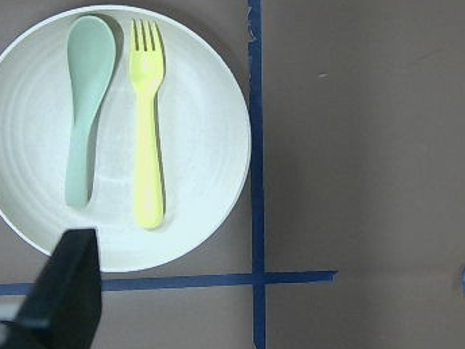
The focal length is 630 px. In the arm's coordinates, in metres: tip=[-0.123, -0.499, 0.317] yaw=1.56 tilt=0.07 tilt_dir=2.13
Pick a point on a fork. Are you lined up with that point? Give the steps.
Fork: pixel (144, 53)
Spot straight below the gripper: (242, 70)
Gap right in the picture ≈ -0.071 m
Gap up in the picture ≈ 0.016 m
Picture right, in the arm's axes = (cos(yaw), sin(yaw)) = (cos(1.56), sin(1.56)) = (0.011, 1.000)
Picture up, in the arm's axes = (-sin(yaw), cos(yaw)) = (-1.000, 0.011)
Move = gap right × picture right + gap up × picture up = -0.071 × (0.011, 1.000) + 0.016 × (-1.000, 0.011) = (-0.017, -0.071) m
New position = tip + move = (-0.123, -0.499) + (-0.017, -0.071) = (-0.140, -0.570) m
Length of the move = √((-0.017)² + (-0.071)²) = 0.073 m
Lined up (within 0.02 m)? 0.073 ≥ 0.02, so no
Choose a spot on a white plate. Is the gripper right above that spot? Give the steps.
White plate: pixel (22, 123)
Spot straight below the gripper: (242, 70)
Gap right in the picture ≈ -0.165 m
Gap up in the picture ≈ -0.035 m
Picture right, in the arm's axes = (cos(yaw), sin(yaw)) = (cos(1.56), sin(1.56)) = (0.011, 1.000)
Picture up, in the arm's axes = (-sin(yaw), cos(yaw)) = (-1.000, 0.011)
Move = gap right × picture right + gap up × picture up = -0.165 × (0.011, 1.000) + (-0.035) × (-1.000, 0.011) = (0.033, -0.165) m
New position = tip + move = (-0.123, -0.499) + (0.033, -0.165) = (-0.090, -0.664) m
Length of the move = √(0.033² + (-0.165)²) = 0.168 m
Lined up (within 0.02 m)? 0.168 ≥ 0.02, so no
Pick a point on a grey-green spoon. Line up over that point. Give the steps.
Grey-green spoon: pixel (90, 49)
Spot straight below the gripper: (242, 70)
Gap right in the picture ≈ -0.108 m
Gap up in the picture ≈ 0.021 m
Picture right, in the arm's axes = (cos(yaw), sin(yaw)) = (cos(1.56), sin(1.56)) = (0.011, 1.000)
Picture up, in the arm's axes = (-sin(yaw), cos(yaw)) = (-1.000, 0.011)
Move = gap right × picture right + gap up × picture up = -0.108 × (0.011, 1.000) + 0.021 × (-1.000, 0.011) = (-0.022, -0.108) m
New position = tip + move = (-0.123, -0.499) + (-0.022, -0.108) = (-0.145, -0.607) m
Length of the move = √((-0.022)² + (-0.108)²) = 0.110 m
Lined up to begin with (within 0.02 m)? 0.110 ≥ 0.02, so no
